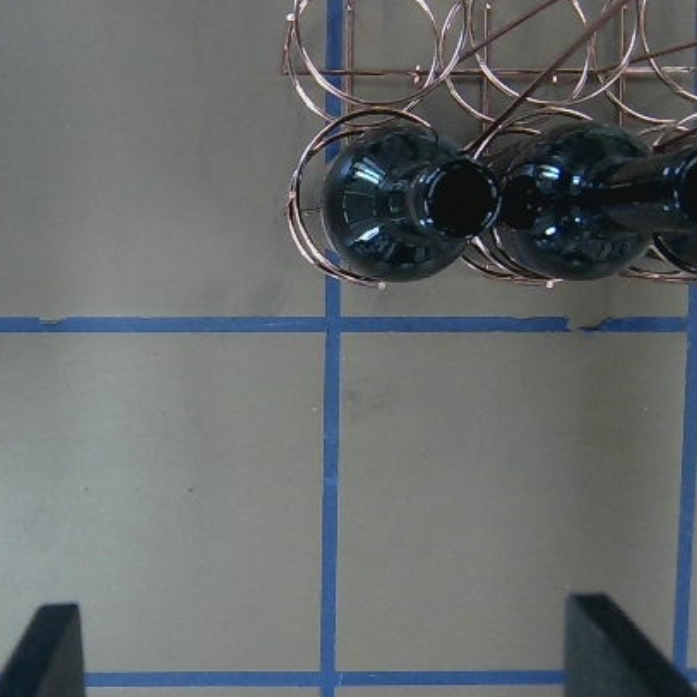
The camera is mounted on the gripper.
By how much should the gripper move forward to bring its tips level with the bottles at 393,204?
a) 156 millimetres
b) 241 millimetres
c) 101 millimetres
a

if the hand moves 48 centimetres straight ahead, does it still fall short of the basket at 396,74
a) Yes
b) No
b

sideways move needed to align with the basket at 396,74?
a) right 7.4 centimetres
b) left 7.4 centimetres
a

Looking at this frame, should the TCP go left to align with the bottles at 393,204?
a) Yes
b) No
b

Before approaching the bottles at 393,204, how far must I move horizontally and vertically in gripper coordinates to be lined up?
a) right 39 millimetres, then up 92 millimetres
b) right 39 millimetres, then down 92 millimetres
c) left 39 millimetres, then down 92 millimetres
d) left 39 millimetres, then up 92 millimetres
a

